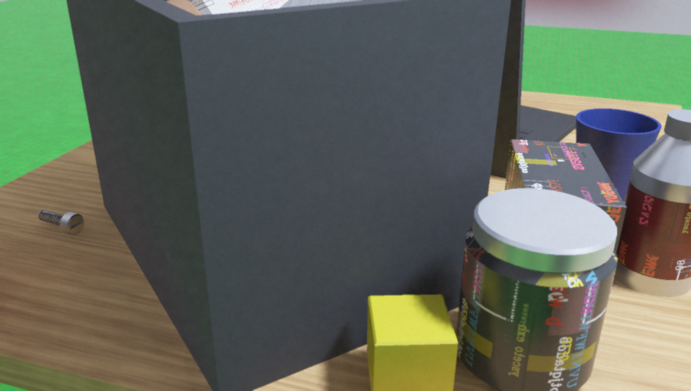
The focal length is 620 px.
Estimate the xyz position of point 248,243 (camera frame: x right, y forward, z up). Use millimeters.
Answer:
(-52, 334, -26)

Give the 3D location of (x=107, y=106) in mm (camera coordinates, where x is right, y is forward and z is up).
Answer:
(-175, 460, 66)

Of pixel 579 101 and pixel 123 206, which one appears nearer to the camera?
pixel 123 206

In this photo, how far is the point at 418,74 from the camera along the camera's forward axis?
35.2 cm

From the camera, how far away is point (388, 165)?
36.6 cm

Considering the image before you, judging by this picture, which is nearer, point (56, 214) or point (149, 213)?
point (149, 213)

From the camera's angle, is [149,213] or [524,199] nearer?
[524,199]

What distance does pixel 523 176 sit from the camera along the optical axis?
1.583 ft

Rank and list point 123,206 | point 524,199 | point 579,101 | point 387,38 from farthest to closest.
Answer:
point 579,101 > point 123,206 > point 524,199 > point 387,38

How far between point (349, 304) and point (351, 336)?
26 millimetres

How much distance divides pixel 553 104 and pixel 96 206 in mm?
628

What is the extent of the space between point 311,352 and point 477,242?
0.124 meters

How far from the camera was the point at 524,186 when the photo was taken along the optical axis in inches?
18.34

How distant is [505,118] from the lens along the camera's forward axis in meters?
0.617

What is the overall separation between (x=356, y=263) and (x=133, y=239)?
210 millimetres

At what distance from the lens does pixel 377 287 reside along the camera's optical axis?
0.400 meters

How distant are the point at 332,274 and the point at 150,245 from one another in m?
0.147

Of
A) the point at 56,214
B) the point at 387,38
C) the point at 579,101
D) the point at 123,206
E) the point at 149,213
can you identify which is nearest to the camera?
the point at 387,38

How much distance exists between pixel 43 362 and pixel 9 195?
279mm

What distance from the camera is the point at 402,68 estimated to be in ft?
1.130

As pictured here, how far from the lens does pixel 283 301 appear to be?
0.363 meters

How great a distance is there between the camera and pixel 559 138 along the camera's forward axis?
746 mm

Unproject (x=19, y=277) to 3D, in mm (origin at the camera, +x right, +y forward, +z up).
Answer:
(-255, 486, -64)
